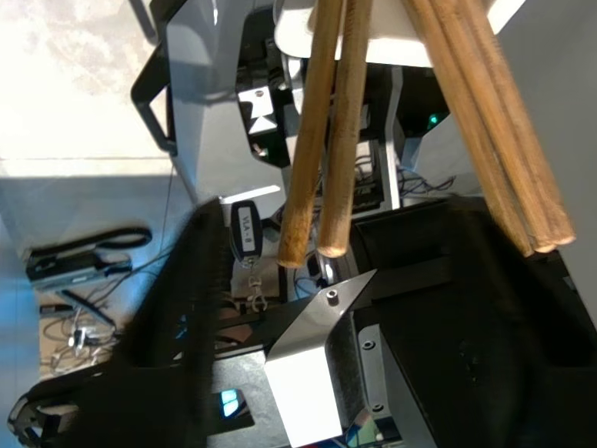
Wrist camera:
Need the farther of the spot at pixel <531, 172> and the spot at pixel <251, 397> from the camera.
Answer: spot at pixel <251, 397>
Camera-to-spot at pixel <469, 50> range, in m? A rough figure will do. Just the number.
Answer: 0.15
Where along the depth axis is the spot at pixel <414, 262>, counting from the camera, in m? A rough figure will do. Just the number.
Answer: 0.44
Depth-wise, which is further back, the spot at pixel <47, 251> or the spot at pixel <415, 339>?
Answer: spot at pixel <47, 251>
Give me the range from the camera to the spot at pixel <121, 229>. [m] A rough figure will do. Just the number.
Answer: 1.22
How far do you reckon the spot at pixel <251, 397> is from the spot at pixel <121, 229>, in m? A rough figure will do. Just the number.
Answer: 0.91
